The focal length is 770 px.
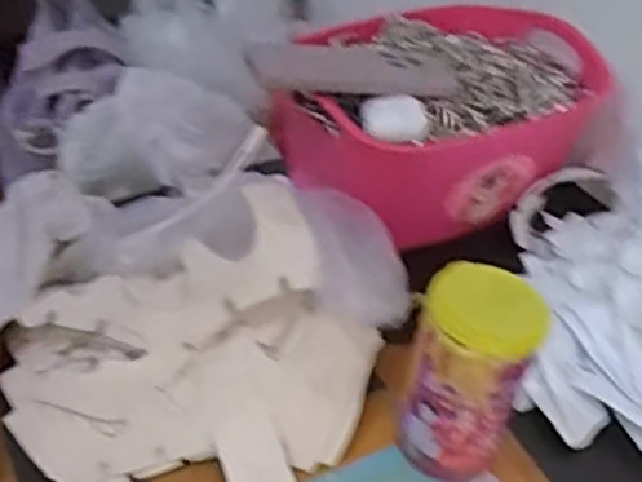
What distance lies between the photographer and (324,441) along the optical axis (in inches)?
19.56

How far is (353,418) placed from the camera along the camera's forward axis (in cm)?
50.9

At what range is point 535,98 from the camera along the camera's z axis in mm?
635

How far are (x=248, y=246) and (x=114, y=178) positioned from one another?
217mm

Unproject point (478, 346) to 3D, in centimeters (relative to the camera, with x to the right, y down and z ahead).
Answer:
(8.3, 5.6, 41.5)

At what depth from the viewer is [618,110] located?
69.3 centimetres

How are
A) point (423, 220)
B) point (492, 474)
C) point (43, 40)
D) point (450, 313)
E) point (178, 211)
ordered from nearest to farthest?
1. point (450, 313)
2. point (492, 474)
3. point (178, 211)
4. point (423, 220)
5. point (43, 40)

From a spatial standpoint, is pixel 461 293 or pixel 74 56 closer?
pixel 461 293

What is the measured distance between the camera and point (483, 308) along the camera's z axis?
1.415ft

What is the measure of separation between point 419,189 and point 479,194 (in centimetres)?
6.8

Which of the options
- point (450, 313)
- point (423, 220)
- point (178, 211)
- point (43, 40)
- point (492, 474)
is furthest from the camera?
point (43, 40)

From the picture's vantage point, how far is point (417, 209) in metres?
0.62

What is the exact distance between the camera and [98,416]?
480mm

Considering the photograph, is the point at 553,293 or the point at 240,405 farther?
the point at 553,293

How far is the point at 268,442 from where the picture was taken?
48.8cm

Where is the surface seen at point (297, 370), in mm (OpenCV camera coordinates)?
(-16, 86, 513)

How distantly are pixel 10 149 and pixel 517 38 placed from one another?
71.0cm

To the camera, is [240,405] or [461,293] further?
[240,405]

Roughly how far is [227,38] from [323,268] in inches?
19.83

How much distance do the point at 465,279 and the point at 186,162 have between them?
12.97 inches

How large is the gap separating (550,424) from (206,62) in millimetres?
630

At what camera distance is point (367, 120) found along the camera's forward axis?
581 millimetres

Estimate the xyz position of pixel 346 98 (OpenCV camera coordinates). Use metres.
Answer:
(0.020, -0.113, 0.612)
